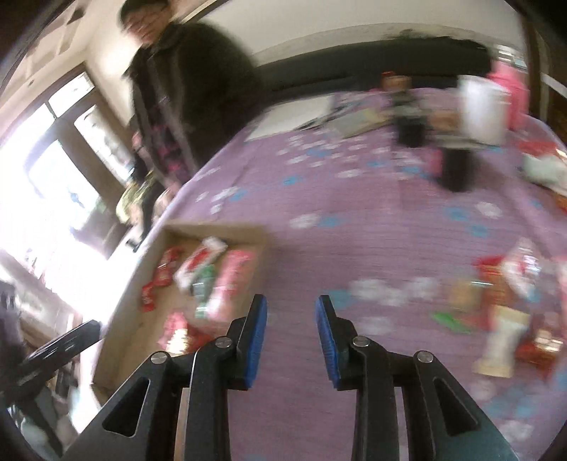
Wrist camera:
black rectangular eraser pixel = Can't see any black rectangular eraser.
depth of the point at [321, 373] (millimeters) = 151
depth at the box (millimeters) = 273
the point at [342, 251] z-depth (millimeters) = 211
